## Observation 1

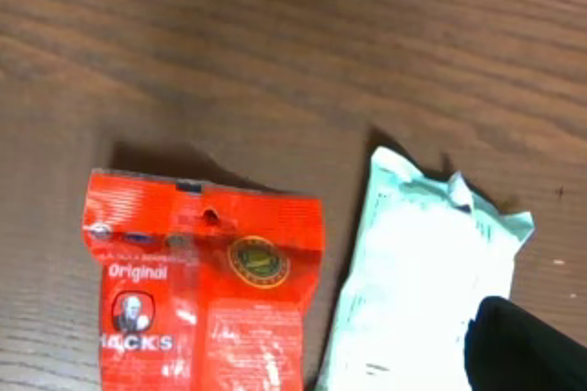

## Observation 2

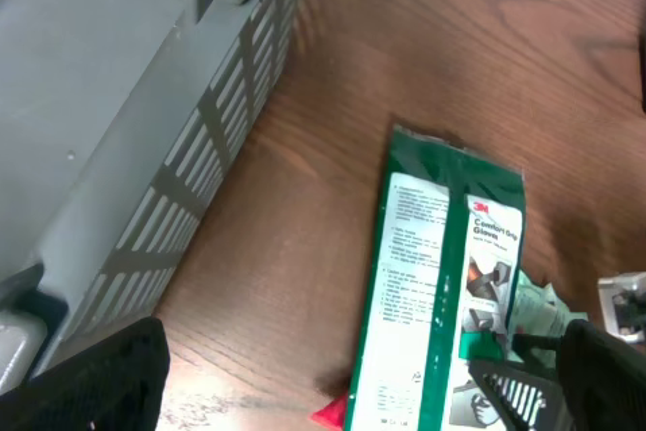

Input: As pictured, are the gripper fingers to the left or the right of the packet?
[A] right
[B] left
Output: B
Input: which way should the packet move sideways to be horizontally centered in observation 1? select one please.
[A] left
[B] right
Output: B
